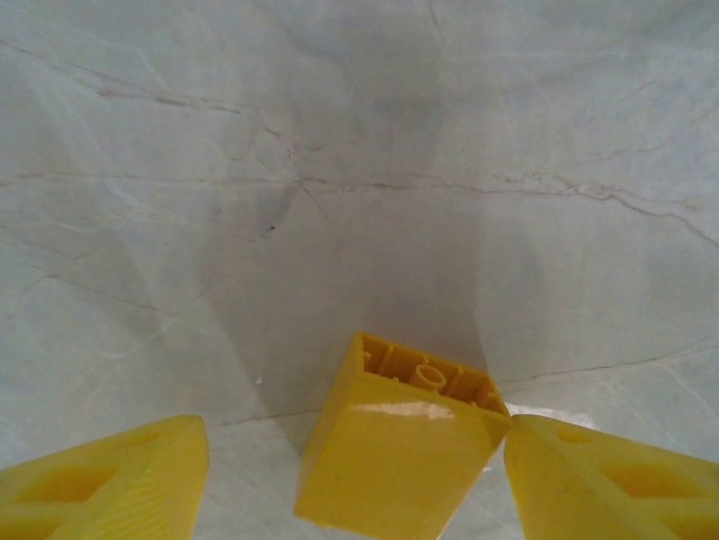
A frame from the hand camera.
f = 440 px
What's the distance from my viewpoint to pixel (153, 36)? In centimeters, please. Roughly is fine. 7 cm.
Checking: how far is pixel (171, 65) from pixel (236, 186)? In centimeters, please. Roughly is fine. 2 cm.
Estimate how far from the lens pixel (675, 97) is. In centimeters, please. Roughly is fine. 8 cm.
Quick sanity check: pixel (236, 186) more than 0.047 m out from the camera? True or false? True.
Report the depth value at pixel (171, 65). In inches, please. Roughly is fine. 3 in.
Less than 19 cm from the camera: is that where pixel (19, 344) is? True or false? True.
